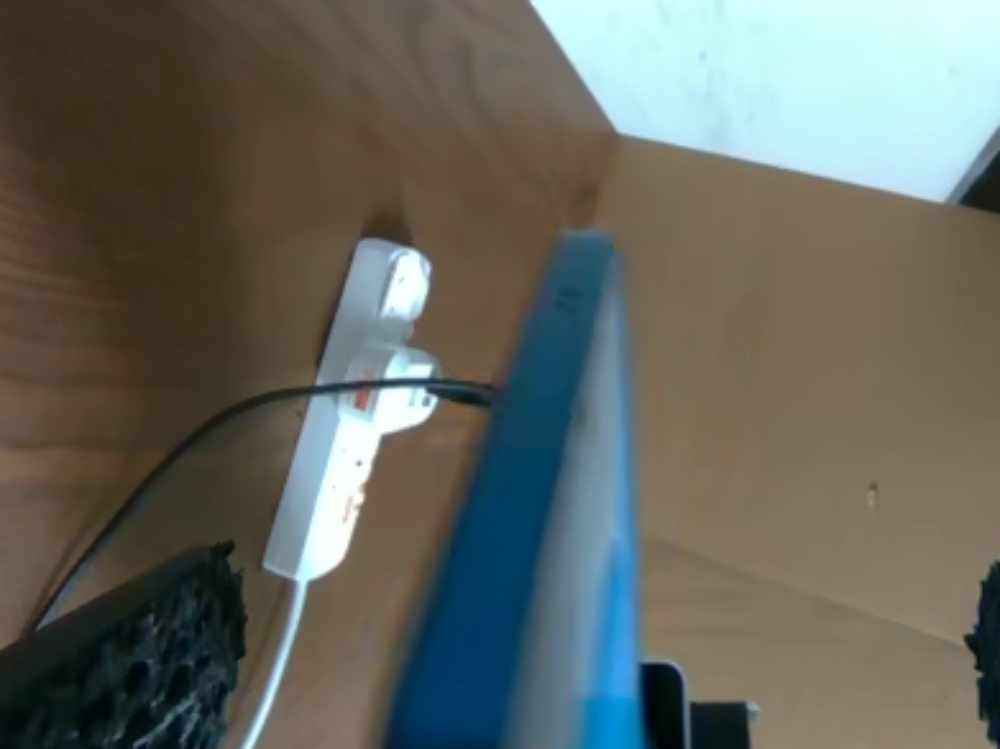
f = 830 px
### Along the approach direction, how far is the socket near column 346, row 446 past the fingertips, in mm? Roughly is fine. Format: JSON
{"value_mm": 337}

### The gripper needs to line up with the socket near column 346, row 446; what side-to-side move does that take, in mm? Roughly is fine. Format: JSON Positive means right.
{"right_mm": -164}

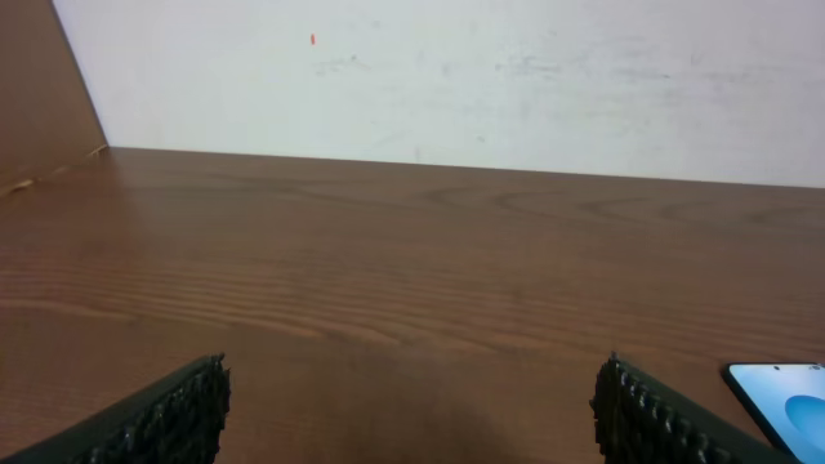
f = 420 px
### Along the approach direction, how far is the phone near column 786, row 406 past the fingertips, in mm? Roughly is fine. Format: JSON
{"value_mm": 125}

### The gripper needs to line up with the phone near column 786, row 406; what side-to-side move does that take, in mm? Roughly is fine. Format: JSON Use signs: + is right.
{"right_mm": 245}

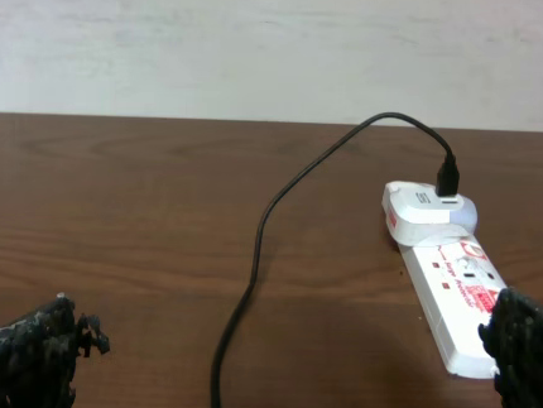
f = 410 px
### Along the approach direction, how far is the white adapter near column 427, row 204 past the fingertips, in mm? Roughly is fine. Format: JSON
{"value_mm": 232}

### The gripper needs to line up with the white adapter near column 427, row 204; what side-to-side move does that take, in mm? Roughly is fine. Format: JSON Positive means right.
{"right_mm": 126}

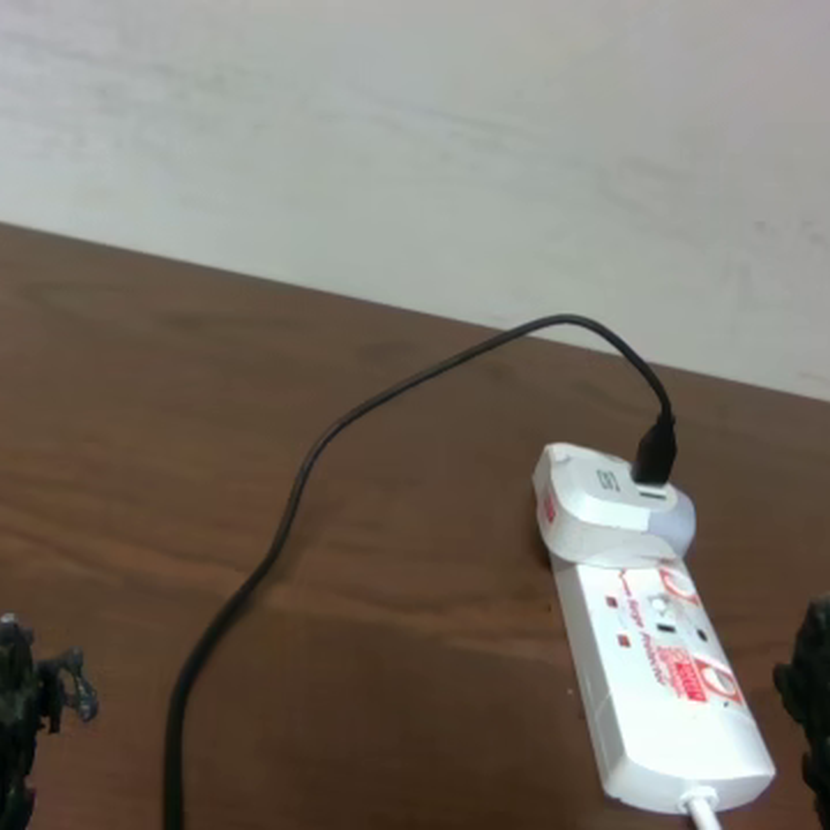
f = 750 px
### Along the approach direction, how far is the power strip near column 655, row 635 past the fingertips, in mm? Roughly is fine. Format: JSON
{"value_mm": 181}

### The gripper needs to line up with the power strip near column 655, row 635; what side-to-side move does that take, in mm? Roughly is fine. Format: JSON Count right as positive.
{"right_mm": 112}

